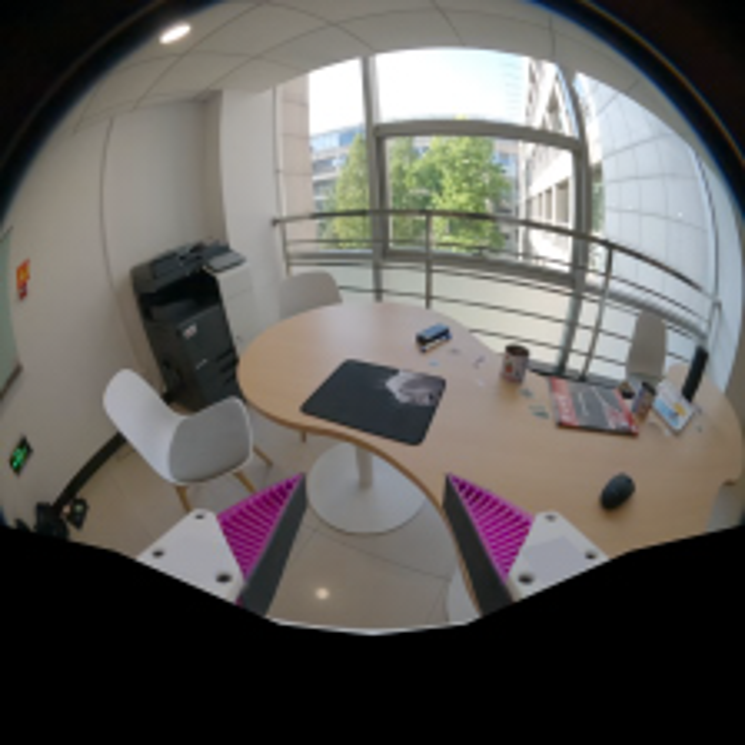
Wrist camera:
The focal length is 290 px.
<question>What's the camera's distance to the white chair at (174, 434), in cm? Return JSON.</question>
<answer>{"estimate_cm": 101.5}</answer>
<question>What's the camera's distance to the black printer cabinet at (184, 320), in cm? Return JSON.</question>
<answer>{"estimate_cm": 132.5}</answer>
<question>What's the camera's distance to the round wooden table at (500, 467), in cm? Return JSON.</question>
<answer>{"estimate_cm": 49.8}</answer>
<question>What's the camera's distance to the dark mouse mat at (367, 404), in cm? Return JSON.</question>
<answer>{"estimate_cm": 68.0}</answer>
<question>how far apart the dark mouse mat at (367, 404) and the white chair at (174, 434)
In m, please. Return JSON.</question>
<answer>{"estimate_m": 0.924}</answer>
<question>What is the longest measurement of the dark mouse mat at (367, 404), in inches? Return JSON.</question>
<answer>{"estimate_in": 11.6}</answer>
